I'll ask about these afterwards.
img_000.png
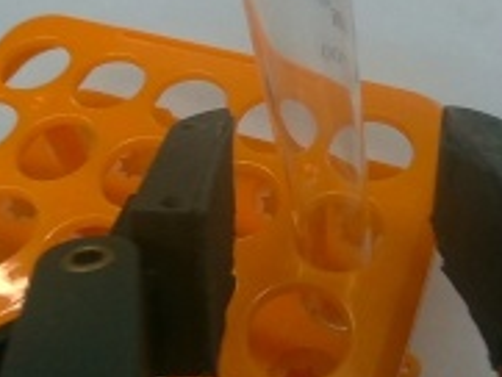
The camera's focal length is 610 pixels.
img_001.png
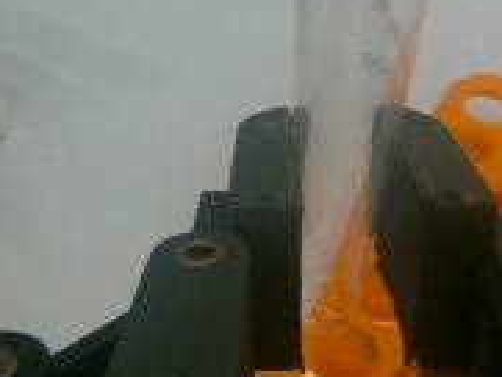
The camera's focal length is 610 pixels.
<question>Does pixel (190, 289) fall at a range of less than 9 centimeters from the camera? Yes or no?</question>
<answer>yes</answer>
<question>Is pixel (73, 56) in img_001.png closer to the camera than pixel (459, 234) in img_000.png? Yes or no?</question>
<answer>no</answer>
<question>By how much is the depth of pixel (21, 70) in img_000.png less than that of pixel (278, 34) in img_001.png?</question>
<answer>18.4 centimeters</answer>
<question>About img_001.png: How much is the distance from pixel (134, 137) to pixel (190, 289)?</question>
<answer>about 24.5 centimeters</answer>
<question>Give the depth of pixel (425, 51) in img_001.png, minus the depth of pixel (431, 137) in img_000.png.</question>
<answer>19.3 centimeters</answer>
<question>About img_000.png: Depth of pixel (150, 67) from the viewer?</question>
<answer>about 15.3 centimeters</answer>
